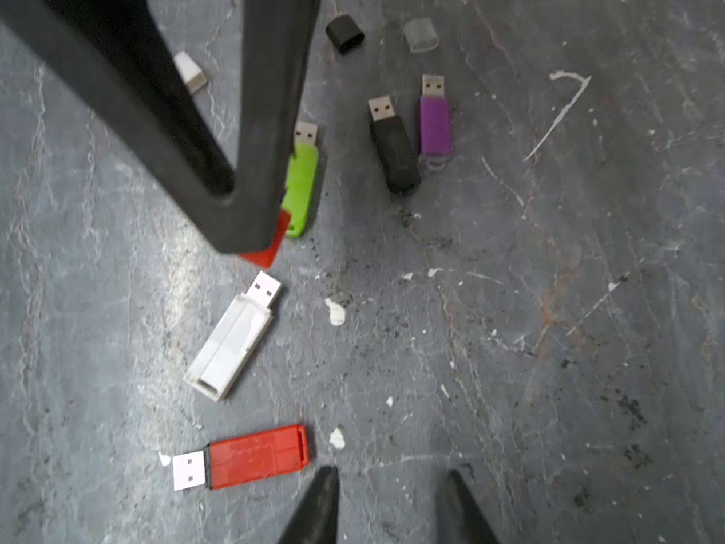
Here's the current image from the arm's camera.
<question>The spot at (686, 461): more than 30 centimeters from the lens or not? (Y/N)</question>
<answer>N</answer>
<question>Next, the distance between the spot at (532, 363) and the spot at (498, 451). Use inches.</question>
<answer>About 1.7 inches</answer>
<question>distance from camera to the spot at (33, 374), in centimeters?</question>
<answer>About 17.8 centimeters</answer>
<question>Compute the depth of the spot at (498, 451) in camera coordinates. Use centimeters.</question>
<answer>About 17.6 centimeters</answer>
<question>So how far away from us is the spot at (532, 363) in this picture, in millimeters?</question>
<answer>About 185 millimeters</answer>
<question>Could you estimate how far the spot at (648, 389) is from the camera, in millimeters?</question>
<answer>About 184 millimeters</answer>
